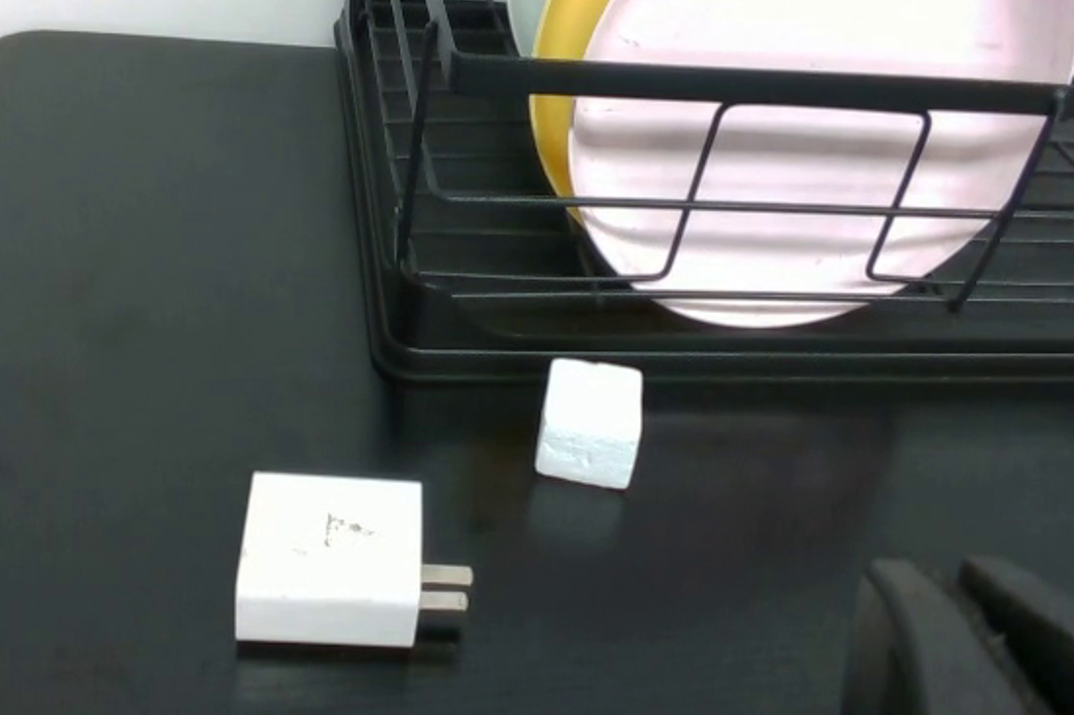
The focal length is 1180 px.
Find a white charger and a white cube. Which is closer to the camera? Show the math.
White charger: pixel (330, 571), depth: about 34.2 cm
White cube: pixel (592, 411), depth: about 41.7 cm
Compare the depths: 34.2 < 41.7
Closer: white charger
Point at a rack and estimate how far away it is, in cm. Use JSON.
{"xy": [487, 284], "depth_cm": 48.8}
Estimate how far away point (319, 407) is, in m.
0.438
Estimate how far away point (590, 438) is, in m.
0.412
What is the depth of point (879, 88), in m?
0.413
